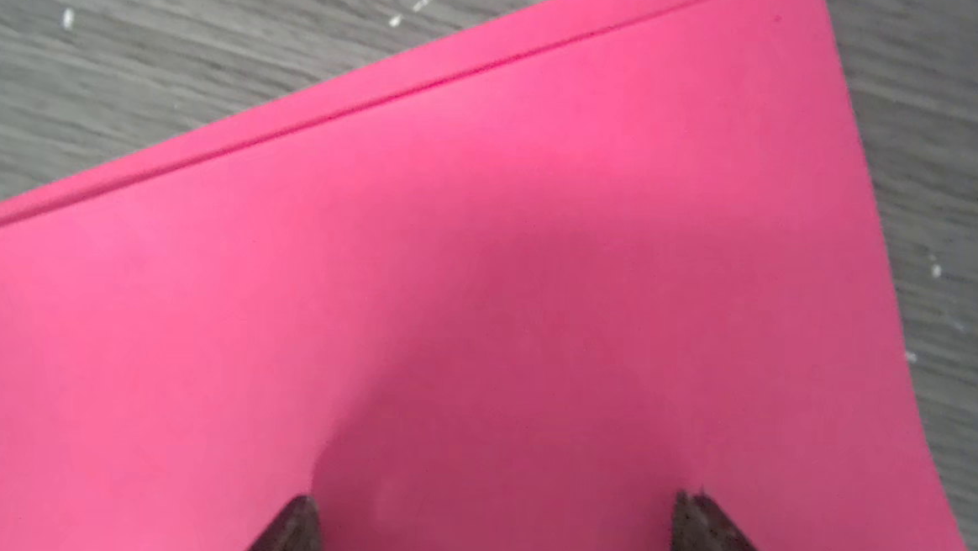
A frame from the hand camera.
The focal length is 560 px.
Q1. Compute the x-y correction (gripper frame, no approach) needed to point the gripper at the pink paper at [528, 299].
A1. 0.2 cm to the right, then 3.4 cm up

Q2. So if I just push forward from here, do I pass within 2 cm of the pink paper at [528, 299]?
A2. no

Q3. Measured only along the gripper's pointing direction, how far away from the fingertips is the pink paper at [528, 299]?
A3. 1.2 cm

